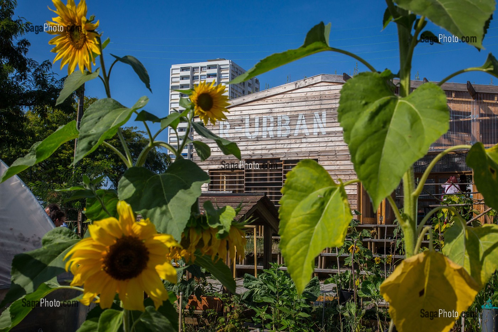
depth reading for the sunflower seen at (123,262): 1.24 m
the large green leaf seen at (388,129) z-depth: 1.20 m
point-to-point distance the sunflower seen at (123,262)–the large green leaf seen at (388,129): 0.58 m
nearest pick (the surface at (0,237), the surface at (114,267)): The surface at (114,267)
the surface at (409,131) z distance from camera: 1.19 m
the surface at (428,275) depth from viewpoint: 1.22 m
